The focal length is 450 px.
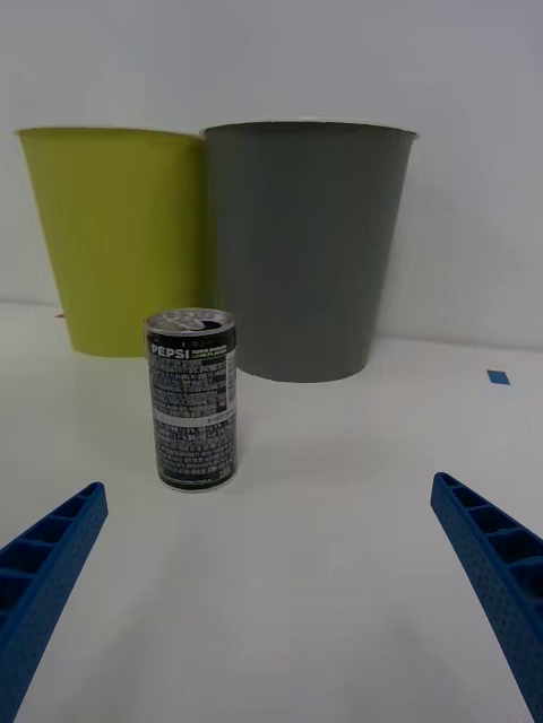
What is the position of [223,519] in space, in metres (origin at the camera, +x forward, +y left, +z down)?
(0.253, 0.025, 0.088)

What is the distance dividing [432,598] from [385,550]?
0.033 m

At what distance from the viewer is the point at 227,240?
415 millimetres

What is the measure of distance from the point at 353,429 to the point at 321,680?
0.203 metres

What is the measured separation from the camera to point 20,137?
417 millimetres

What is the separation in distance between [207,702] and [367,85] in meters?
0.552

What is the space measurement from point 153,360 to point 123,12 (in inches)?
19.63

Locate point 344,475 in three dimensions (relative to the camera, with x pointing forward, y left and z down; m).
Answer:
(0.297, -0.052, 0.074)

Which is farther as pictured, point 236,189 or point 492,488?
point 236,189

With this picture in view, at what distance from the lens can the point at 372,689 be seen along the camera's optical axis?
166 mm

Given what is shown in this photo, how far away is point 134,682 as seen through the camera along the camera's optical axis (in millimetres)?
167

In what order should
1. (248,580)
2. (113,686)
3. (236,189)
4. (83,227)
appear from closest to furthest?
(113,686)
(248,580)
(236,189)
(83,227)

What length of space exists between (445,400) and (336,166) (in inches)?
8.91

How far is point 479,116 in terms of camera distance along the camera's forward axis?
46.6 cm

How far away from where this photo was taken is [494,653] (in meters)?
0.181

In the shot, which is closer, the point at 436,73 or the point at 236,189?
the point at 236,189

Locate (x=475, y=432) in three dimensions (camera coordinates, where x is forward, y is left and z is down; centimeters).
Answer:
(35.4, -16.7, 5.4)

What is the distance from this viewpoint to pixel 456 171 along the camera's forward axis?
49.2cm

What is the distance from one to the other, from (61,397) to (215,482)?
0.662 ft

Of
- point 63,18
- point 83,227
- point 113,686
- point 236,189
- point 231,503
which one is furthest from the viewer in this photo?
point 63,18

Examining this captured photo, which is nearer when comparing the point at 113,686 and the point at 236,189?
the point at 113,686

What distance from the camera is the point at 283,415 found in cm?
37.7

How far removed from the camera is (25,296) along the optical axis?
0.707 metres
